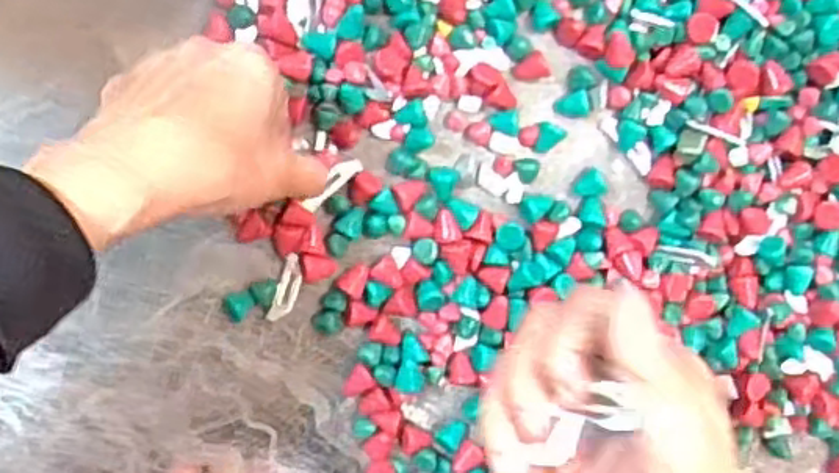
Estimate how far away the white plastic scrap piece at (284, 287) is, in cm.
44.4
